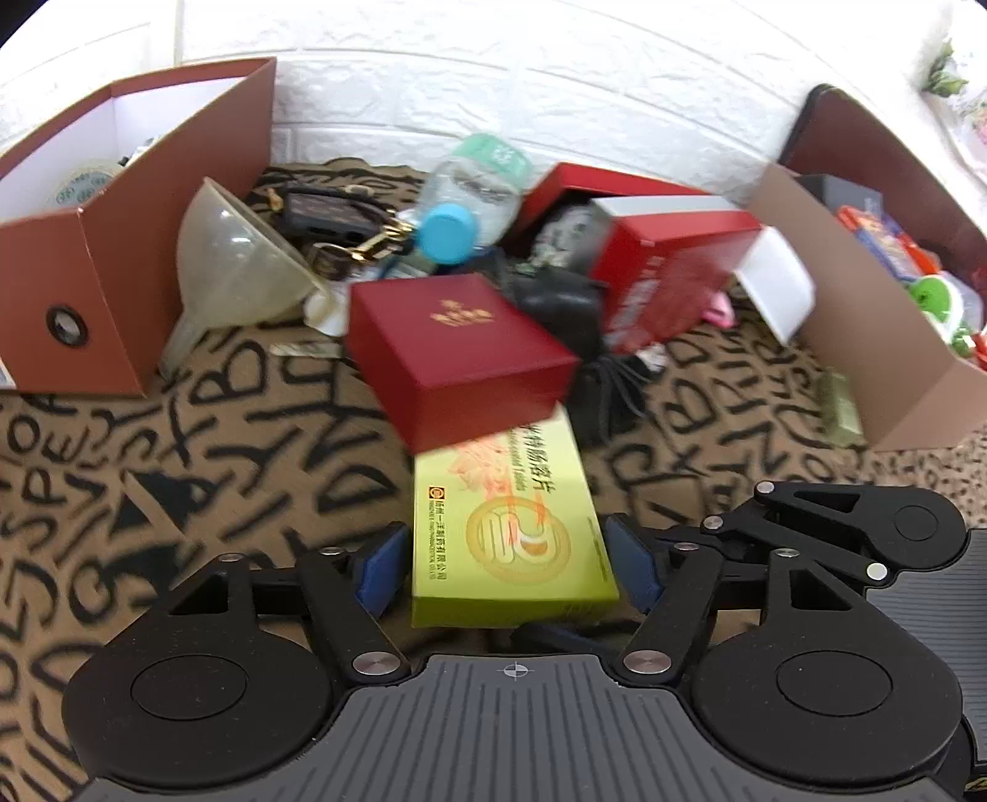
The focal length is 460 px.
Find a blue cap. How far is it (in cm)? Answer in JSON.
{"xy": [446, 234], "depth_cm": 21.7}
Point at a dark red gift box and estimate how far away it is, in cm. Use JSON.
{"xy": [457, 351], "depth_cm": 15.8}
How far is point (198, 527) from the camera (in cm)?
14.7
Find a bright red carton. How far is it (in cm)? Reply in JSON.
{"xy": [667, 271], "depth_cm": 20.5}
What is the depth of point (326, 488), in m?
0.174
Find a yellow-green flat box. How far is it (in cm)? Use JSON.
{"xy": [512, 531], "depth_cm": 14.1}
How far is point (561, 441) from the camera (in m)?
0.170
